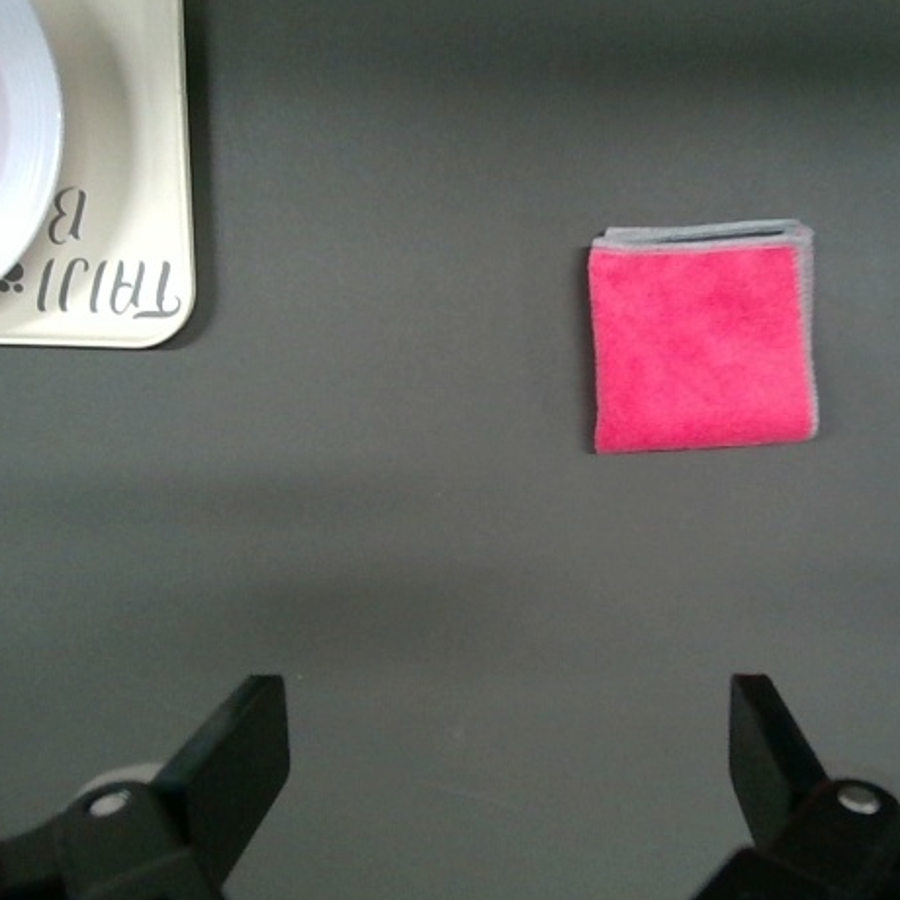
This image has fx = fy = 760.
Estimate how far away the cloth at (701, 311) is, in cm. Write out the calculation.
Actual size ≈ 12.1 cm
Edges: (698, 228), (707, 449)
Apparent size = sqrt((707 - 698)^2 + (449 - 228)^2) = 221 px
Distance from the camera = focal length * actual size / apparent size = 760 * 12.1 / 221 = 41.6 cm
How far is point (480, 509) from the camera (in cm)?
44.0
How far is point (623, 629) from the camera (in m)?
0.452
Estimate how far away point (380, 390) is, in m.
0.429
